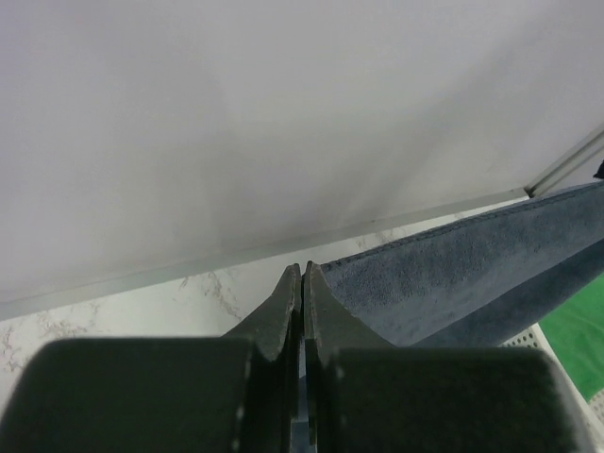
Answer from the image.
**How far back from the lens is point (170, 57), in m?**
I'd estimate 0.225 m.

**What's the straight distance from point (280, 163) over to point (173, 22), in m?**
Just about 0.171 m.

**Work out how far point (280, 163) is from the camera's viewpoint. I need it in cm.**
36.2 cm, roughly.

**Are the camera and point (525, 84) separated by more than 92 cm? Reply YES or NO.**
NO

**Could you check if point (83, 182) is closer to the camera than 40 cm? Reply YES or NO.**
YES

